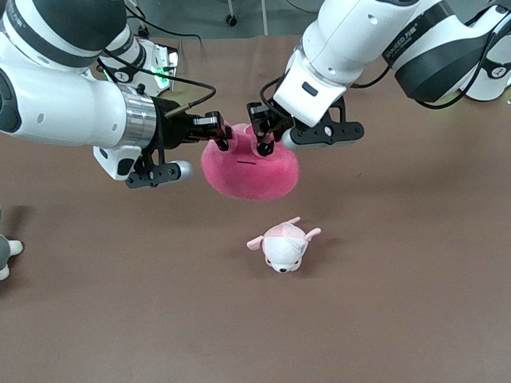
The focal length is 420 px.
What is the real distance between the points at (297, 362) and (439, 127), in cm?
78.4
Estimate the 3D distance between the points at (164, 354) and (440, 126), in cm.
98.7
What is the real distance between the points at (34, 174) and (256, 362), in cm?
83.5
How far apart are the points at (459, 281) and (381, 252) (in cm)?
20.9
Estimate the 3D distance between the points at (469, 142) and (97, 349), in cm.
114.5
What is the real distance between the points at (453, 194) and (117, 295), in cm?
94.0
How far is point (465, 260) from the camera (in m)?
1.100
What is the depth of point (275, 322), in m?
1.058
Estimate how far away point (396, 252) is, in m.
1.112
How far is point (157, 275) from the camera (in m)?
1.104
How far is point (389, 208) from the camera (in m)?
1.158
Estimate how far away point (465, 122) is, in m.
1.254
